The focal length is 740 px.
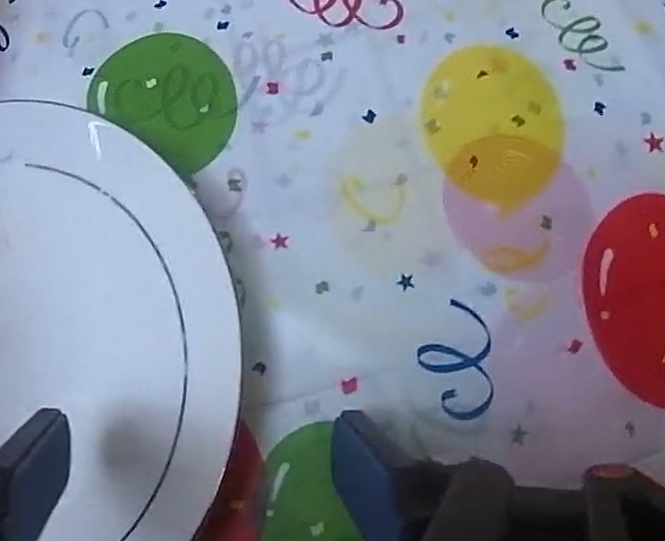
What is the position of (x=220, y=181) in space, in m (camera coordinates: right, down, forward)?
(-0.029, -0.023, 0.190)

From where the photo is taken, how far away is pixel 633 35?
0.191 meters

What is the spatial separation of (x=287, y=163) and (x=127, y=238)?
0.046 metres

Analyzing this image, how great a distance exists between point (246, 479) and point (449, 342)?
5.7cm

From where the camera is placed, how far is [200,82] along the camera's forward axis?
0.201 metres

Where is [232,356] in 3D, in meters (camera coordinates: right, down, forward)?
(-0.023, 0.020, 0.168)

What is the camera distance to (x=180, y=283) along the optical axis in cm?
17.9

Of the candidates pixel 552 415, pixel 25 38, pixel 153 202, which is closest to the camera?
pixel 552 415

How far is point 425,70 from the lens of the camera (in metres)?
0.195

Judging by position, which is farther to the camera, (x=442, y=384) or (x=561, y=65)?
(x=561, y=65)

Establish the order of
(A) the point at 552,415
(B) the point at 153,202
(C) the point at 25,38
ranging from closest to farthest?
(A) the point at 552,415 → (B) the point at 153,202 → (C) the point at 25,38

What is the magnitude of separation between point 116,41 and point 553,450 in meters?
0.165

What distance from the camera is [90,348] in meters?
0.180

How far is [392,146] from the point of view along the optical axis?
0.189 metres

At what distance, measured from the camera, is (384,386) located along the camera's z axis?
0.559 feet

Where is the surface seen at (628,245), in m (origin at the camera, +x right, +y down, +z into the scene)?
(0.074, -0.006, 0.174)

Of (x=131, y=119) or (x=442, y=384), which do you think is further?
(x=131, y=119)

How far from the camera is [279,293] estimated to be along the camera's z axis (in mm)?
180

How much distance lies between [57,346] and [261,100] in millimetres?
85

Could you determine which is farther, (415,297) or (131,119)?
(131,119)

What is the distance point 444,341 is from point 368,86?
71 millimetres

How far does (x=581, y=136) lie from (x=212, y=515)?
0.131 m

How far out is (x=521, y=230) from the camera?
0.586 ft
